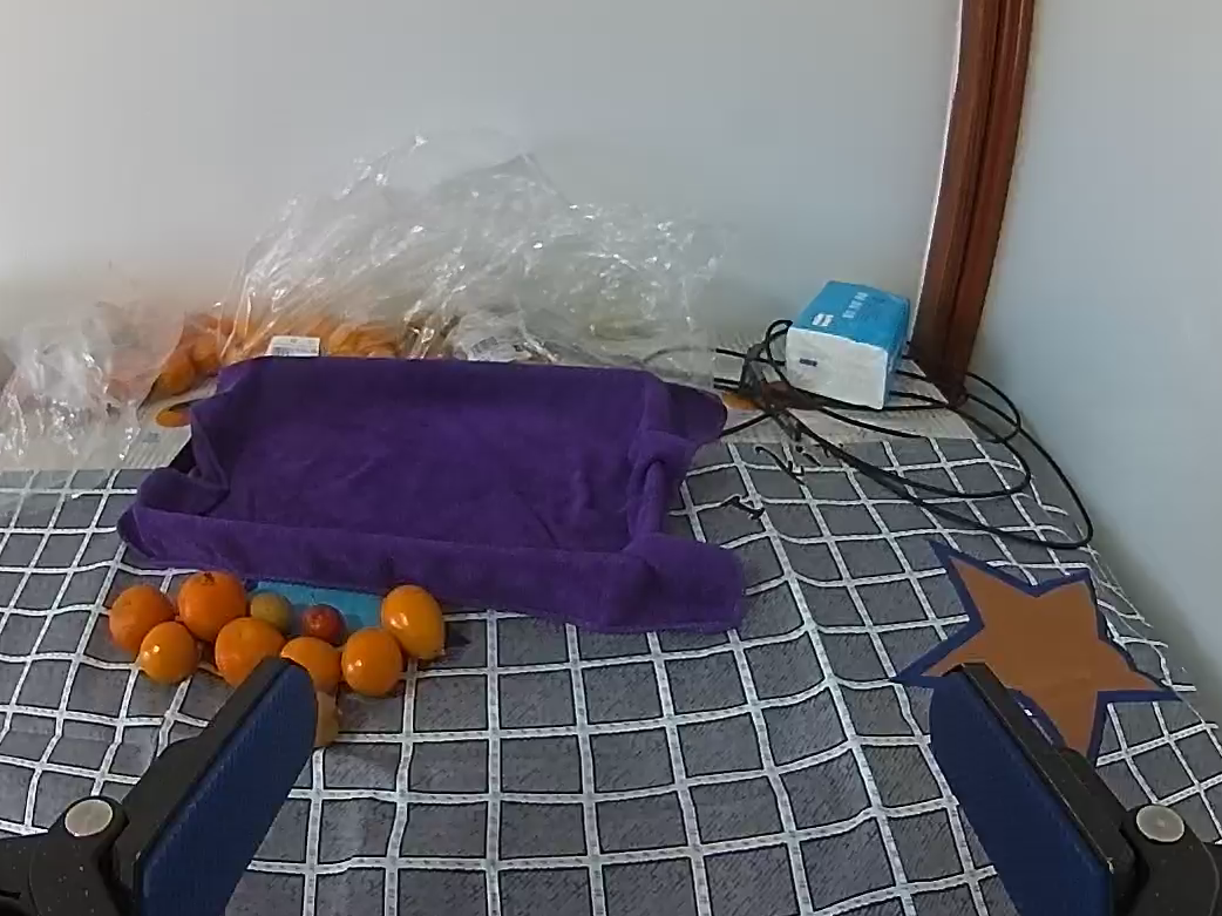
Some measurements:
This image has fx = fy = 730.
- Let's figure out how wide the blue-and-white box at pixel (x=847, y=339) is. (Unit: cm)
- 9.1 cm
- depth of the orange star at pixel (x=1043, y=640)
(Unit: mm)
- 370 mm
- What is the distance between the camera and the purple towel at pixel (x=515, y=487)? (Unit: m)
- 0.472 m
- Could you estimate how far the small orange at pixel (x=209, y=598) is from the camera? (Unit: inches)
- 13.4 in
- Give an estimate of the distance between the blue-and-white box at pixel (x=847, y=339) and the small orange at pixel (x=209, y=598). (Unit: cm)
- 49.4 cm
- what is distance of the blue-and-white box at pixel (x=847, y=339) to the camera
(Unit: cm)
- 56.4 cm
